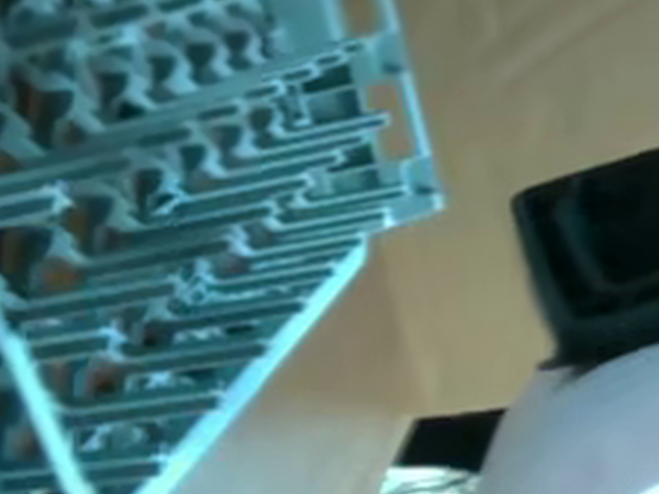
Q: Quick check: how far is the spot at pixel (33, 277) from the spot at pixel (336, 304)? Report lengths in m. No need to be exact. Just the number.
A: 0.37
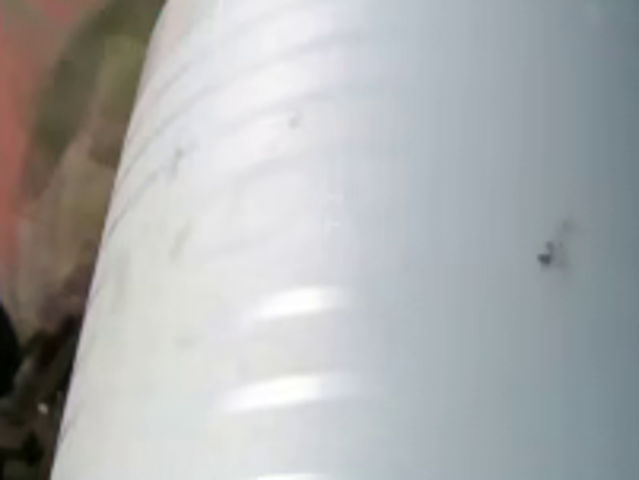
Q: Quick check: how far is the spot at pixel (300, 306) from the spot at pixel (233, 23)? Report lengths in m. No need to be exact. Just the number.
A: 0.03
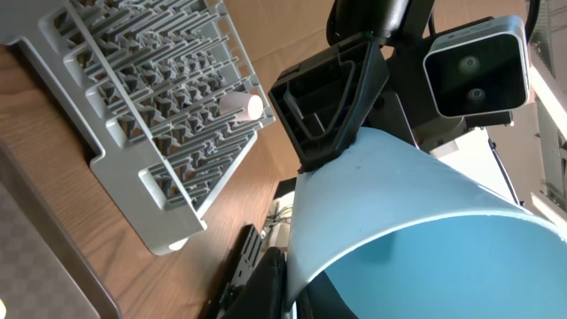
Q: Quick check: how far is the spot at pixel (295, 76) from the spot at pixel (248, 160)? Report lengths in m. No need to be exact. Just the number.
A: 0.67
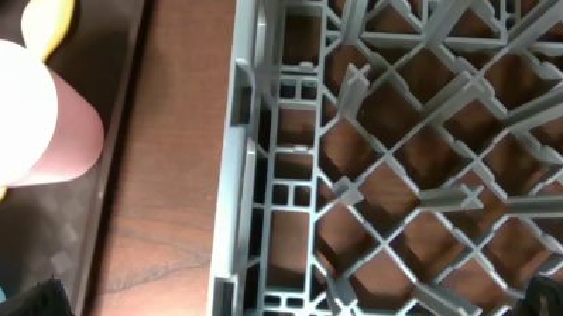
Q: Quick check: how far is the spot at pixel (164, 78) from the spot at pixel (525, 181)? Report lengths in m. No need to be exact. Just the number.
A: 0.25
